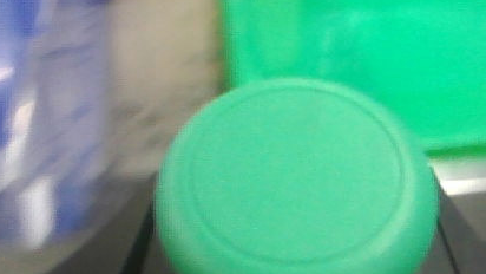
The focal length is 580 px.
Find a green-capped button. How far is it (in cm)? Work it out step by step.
Location: (297, 202)
Edges: (160, 178), (433, 230)
Size in the image = √((433 - 160)² + (230 - 178)²) = 278 px
Actual size ≈ 3.7 cm
Distance from the camera = focal length · actual size / size in the image = 580 · 3.7 / 278 = 7.7 cm
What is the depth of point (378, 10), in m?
0.483
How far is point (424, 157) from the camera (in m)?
0.085
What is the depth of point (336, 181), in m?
0.079
